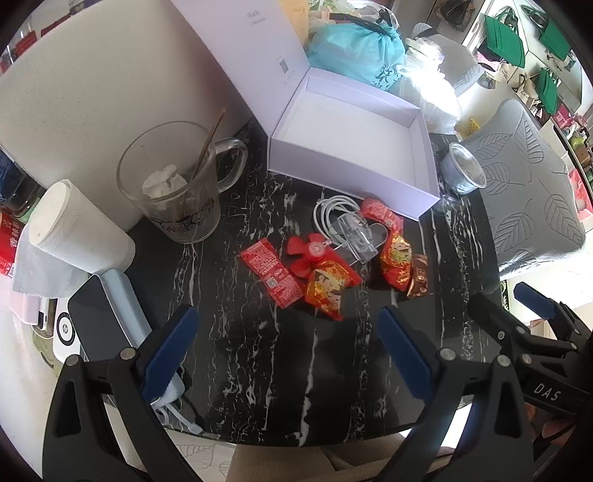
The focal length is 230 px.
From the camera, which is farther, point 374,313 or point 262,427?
point 374,313

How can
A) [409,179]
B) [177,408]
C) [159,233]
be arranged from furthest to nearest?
[409,179] > [159,233] > [177,408]

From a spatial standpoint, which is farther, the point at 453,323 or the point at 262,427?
the point at 453,323

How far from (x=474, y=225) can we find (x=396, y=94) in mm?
281

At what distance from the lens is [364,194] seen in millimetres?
283

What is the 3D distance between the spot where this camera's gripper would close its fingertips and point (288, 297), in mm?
110

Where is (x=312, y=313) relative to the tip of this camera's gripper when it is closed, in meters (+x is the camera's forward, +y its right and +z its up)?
(0.109, 0.021, -0.045)

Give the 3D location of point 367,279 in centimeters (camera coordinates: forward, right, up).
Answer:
(26.0, 8.8, -4.6)

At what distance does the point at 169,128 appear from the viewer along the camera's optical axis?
0.570 feet

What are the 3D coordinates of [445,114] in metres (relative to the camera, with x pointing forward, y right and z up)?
(0.323, 0.301, 0.252)

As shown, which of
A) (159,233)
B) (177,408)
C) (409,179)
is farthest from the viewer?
(409,179)

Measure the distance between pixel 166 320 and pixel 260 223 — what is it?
6.27 inches

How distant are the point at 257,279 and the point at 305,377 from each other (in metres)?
0.122

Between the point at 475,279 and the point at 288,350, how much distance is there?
0.308 metres

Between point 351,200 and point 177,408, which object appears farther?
point 351,200

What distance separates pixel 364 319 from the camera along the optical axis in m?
0.244

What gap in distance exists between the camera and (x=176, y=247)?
9.40 inches

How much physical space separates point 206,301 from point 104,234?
133 mm

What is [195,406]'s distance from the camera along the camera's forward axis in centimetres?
17.5

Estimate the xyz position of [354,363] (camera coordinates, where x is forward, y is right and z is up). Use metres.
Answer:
(0.226, 0.069, -0.140)

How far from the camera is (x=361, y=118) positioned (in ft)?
1.128

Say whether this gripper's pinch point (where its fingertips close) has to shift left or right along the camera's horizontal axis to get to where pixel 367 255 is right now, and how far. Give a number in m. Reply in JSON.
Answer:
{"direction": "right", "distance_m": 0.084}

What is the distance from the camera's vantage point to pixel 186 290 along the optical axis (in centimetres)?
22.8

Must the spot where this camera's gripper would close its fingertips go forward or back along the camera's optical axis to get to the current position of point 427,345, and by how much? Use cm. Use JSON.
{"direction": "back", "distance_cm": 6.0}

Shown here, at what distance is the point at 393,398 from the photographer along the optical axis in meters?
0.214

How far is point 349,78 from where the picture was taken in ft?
1.022

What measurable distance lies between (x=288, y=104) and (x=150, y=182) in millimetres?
202
